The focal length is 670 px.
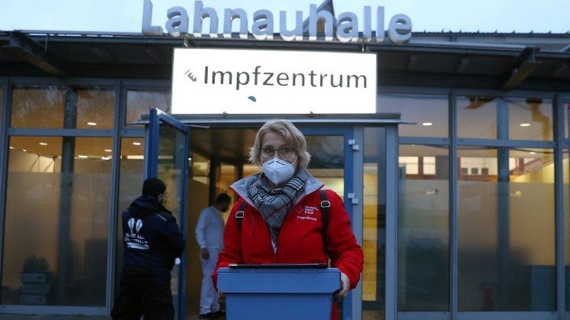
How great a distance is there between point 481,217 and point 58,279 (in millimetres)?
5787

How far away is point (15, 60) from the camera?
8.87 m

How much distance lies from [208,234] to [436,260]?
3074mm

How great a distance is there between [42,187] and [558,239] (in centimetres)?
707

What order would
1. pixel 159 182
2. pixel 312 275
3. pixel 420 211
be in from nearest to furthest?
pixel 312 275 < pixel 159 182 < pixel 420 211

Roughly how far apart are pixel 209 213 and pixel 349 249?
6.28 metres

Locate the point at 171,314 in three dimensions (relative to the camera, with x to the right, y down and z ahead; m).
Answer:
(-1.05, 1.43, 6.17)

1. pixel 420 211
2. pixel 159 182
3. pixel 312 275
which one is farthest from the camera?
pixel 420 211

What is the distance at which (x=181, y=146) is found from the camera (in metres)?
7.05

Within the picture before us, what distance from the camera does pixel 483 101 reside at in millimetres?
9242

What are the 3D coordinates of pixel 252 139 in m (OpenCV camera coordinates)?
(-0.39, -0.25, 8.09)

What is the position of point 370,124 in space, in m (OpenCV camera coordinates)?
(0.85, -0.36, 6.67)

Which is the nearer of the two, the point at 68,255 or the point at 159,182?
the point at 159,182

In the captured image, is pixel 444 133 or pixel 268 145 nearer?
pixel 268 145

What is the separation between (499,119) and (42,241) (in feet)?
21.3

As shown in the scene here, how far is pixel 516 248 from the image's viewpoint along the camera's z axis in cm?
909

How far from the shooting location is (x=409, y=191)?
903cm

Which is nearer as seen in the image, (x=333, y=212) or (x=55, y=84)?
(x=333, y=212)

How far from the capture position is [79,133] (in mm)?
9109

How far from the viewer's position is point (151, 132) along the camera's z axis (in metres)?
6.13

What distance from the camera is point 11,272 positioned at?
9.07m

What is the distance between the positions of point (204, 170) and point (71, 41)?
283 cm

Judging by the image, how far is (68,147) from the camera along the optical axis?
30.0 ft
